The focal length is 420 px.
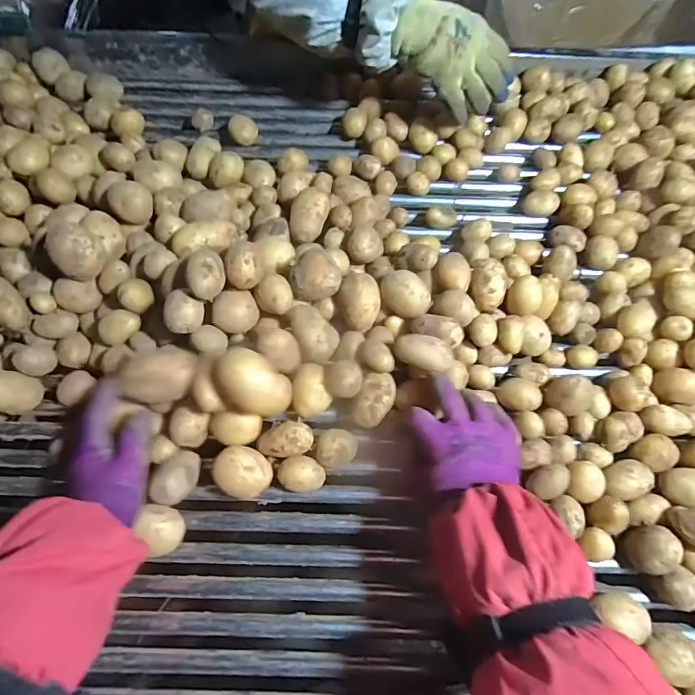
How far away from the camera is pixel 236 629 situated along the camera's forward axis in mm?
404

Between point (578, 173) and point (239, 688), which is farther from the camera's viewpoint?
point (578, 173)

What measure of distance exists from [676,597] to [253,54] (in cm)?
93.8

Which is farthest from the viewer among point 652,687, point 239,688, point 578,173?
point 578,173

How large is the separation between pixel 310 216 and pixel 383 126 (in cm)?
24.1

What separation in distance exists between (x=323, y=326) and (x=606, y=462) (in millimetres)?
341

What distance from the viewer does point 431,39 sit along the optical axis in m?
0.543

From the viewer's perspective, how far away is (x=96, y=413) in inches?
16.30

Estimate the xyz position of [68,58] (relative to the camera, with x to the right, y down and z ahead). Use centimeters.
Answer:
(-47.2, -48.8, 71.1)

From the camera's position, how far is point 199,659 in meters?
0.395

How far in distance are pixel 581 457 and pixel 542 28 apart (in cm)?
93.1

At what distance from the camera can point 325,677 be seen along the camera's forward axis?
39.1cm

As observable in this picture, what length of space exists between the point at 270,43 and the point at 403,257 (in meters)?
0.492

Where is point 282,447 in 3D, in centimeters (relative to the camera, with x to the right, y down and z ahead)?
(-6.8, 10.5, 44.2)

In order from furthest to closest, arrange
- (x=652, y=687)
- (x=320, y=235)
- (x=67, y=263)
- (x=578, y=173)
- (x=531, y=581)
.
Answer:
(x=578, y=173)
(x=320, y=235)
(x=67, y=263)
(x=531, y=581)
(x=652, y=687)

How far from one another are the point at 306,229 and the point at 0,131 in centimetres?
43.7

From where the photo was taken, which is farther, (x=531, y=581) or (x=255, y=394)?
(x=255, y=394)

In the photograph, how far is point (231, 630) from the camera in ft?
1.324

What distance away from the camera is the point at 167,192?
53.7 cm

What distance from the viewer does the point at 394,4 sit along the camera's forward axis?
50.7 centimetres

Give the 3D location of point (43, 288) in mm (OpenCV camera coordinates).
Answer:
(-347, -68, 481)

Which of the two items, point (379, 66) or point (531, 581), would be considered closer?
point (531, 581)

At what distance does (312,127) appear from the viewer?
710mm
